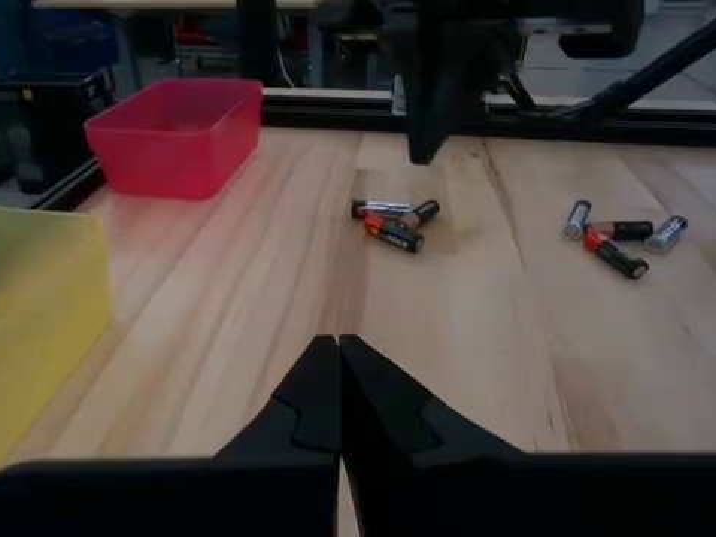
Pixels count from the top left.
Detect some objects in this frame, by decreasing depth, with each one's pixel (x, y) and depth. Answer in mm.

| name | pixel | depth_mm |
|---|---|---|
| red plastic bin | [173, 137] | 419 |
| battery | [360, 209] | 413 |
| battery | [424, 214] | 403 |
| battery | [576, 221] | 385 |
| battery | [396, 233] | 377 |
| battery | [616, 230] | 375 |
| battery | [664, 237] | 365 |
| battery | [628, 264] | 340 |

